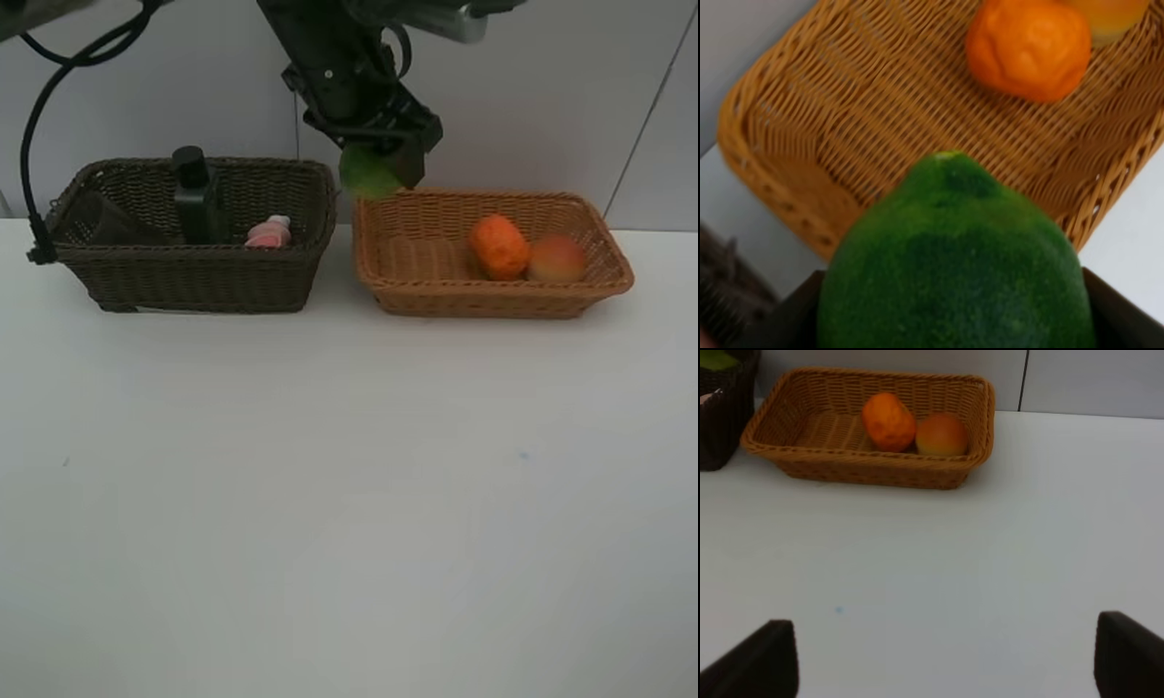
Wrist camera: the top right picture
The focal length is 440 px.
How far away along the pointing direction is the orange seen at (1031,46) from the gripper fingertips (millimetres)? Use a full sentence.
The remaining forward travel before the fingers are even with the orange seen at (1031,46) is 121 millimetres.
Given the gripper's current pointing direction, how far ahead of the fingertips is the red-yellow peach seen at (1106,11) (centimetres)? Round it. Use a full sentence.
Along the tool axis, the red-yellow peach seen at (1106,11) sits beyond the tool tip by 16 centimetres.
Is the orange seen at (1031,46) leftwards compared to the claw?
no
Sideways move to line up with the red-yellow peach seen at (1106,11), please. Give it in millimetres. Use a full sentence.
For the fingers to line up with the red-yellow peach seen at (1106,11), the hand should shift 92 millimetres to the right.
